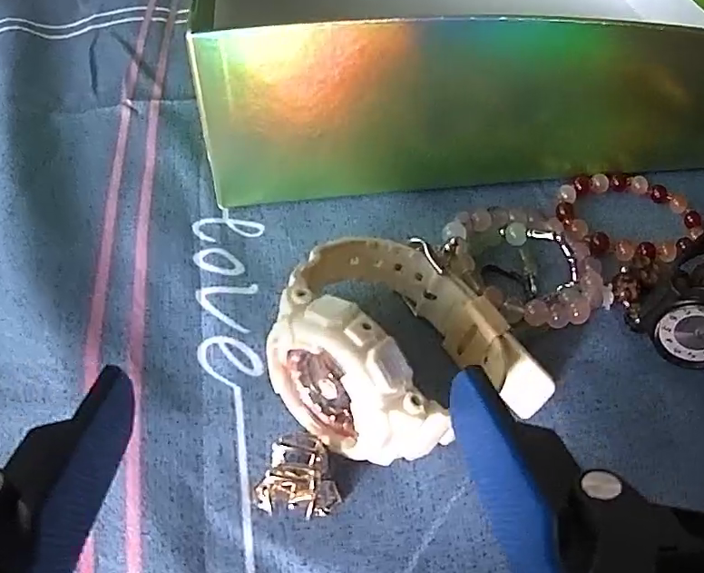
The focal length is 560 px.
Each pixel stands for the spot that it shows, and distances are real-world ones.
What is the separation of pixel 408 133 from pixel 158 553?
14.9cm

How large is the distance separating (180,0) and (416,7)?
0.146 m

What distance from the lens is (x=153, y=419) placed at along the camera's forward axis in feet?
0.500

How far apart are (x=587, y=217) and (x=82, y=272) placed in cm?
19.0

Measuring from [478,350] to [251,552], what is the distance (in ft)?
0.273

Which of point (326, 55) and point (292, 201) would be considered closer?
point (326, 55)

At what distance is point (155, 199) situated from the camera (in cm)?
20.3

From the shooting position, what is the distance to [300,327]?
13.3cm

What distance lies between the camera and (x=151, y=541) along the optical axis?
131 mm

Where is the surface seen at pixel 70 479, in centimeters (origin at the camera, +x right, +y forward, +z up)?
(-4.3, 7.6, -3.2)

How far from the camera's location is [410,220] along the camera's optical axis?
0.658 ft

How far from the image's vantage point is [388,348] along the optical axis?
12.6cm

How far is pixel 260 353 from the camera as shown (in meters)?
0.168

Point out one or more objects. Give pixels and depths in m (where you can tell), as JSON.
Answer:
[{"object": "open green box", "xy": [498, 107], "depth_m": 0.176}, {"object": "cream watch", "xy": [362, 370], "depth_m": 0.124}, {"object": "pale pink bead bracelet", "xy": [552, 289]}, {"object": "black watch", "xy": [698, 330], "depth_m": 0.153}, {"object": "small gold trinket", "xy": [296, 475], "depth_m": 0.138}, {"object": "red-and-pink bead bracelet", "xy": [634, 207]}]

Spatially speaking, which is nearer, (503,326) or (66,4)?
(503,326)

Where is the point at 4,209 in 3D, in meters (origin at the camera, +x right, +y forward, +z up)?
(-0.142, 0.196, 0.029)

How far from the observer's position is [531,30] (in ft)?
0.497

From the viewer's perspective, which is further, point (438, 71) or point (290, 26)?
point (438, 71)
